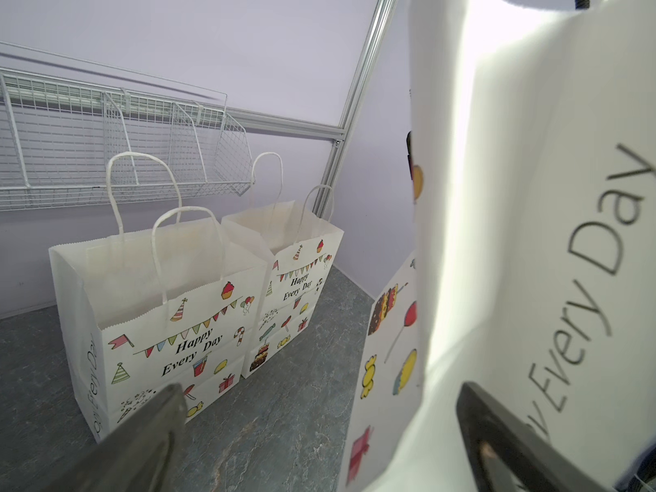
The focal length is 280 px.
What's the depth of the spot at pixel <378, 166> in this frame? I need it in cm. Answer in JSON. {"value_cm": 86.0}
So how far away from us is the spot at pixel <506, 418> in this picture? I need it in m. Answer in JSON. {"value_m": 0.075}
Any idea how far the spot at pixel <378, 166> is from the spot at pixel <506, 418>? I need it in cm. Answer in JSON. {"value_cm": 83.8}
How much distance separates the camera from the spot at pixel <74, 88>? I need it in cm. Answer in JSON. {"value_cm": 40.2}
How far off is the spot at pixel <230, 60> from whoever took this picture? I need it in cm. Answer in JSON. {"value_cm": 55.8}
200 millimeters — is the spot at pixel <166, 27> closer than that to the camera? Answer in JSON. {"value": false}
